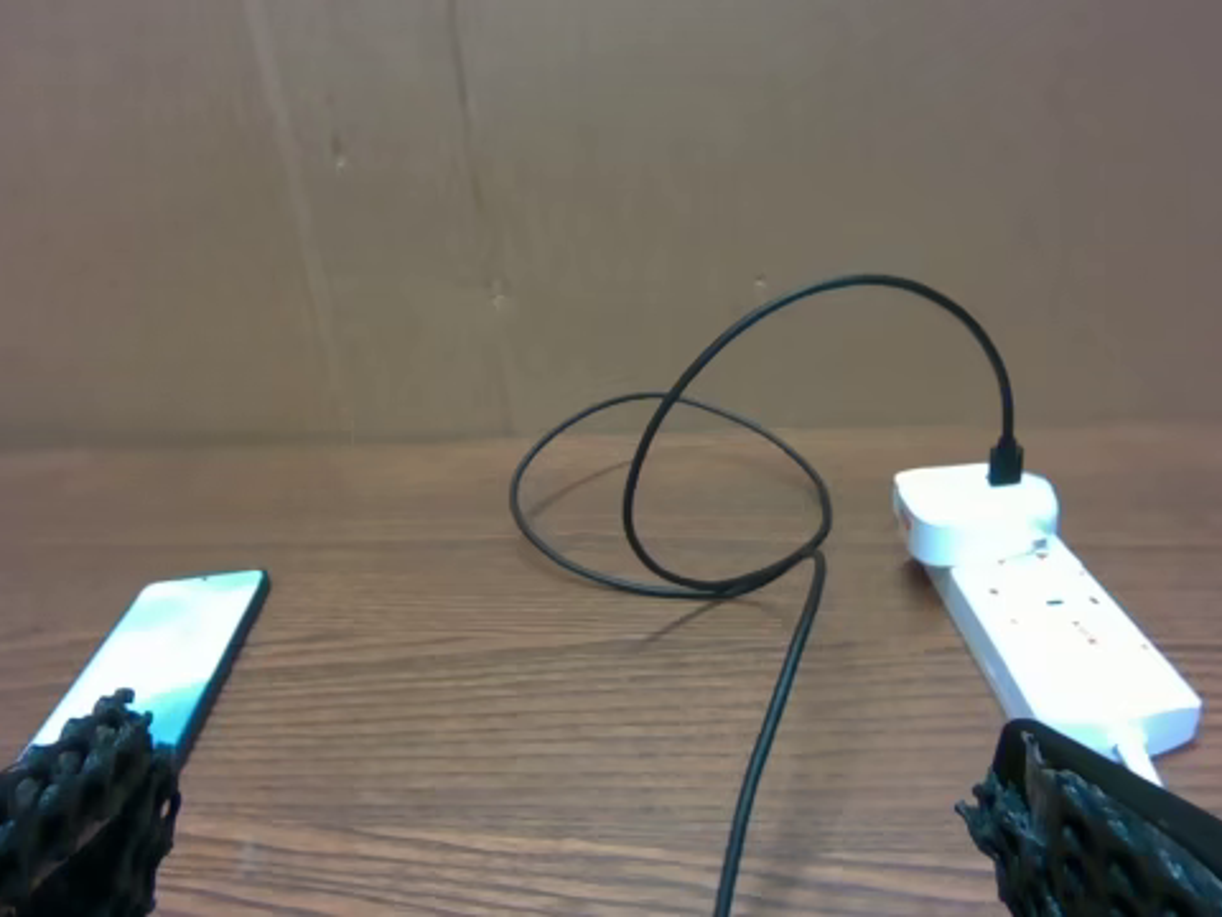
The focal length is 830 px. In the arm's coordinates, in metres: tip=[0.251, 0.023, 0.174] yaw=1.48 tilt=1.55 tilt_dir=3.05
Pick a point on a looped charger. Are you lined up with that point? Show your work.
Looped charger: pixel (782, 668)
Spot straight below the gripper: below the picture
Gap right in the picture ≈ 0.070 m
Gap up in the picture ≈ 0.228 m
Picture right, in the arm's axes = (cos(yaw), sin(yaw)) = (cos(1.48), sin(1.48)) = (0.091, 0.996)
Picture up, in the arm's axes = (-sin(yaw), cos(yaw)) = (-0.996, 0.091)
Move = gap right × picture right + gap up × picture up = 0.070 × (0.091, 0.996) + 0.228 × (-0.996, 0.091) = (-0.221, 0.090) m
Target = tip + move = (0.251, 0.023) + (-0.221, 0.090) = (0.030, 0.113) m
Length of the move = √((-0.221)² + 0.090²) = 0.239 m
Lined up (within 0.02 m)? 0.239 ≥ 0.02, so no
